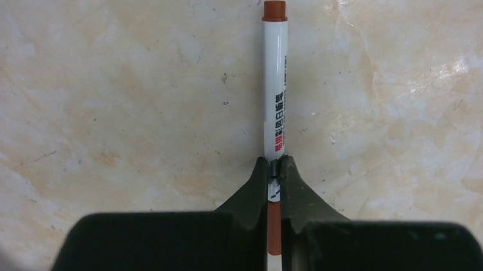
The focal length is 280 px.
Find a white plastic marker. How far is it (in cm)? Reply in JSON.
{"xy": [275, 18], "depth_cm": 11.3}
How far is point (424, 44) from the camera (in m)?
0.123
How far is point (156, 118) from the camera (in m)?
0.141
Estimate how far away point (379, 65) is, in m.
0.128
